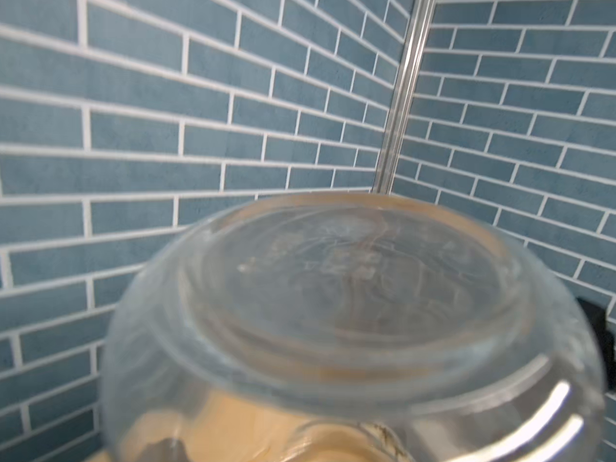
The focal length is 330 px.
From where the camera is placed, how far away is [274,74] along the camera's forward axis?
0.476m

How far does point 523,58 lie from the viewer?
582 mm

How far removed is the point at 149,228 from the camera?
409mm

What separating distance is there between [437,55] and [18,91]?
0.684 meters

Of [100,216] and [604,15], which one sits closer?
[100,216]

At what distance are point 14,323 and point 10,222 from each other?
0.308 ft

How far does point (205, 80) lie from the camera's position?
1.332ft

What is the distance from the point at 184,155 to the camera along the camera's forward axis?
41.4cm

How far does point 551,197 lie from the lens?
1.863 feet

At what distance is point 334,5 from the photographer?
521mm

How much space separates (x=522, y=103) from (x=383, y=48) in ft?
0.932

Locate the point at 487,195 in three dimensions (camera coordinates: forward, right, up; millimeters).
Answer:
(641, 370, 67)

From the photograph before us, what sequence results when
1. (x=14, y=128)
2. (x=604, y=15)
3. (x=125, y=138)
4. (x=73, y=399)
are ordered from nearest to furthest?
(x=14, y=128) → (x=125, y=138) → (x=73, y=399) → (x=604, y=15)

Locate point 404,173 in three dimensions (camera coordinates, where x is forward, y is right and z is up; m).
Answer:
(0.757, 0.228, 0.123)

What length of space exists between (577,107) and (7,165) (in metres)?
0.768

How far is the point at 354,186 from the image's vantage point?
72.4cm

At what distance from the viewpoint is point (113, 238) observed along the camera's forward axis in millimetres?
382

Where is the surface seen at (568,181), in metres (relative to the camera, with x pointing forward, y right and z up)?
(0.549, 0.469, 0.082)

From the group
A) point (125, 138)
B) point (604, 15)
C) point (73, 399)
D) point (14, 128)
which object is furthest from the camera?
point (604, 15)

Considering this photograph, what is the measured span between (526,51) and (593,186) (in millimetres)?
258

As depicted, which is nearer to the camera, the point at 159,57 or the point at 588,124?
the point at 159,57

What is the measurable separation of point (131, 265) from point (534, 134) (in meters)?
0.683
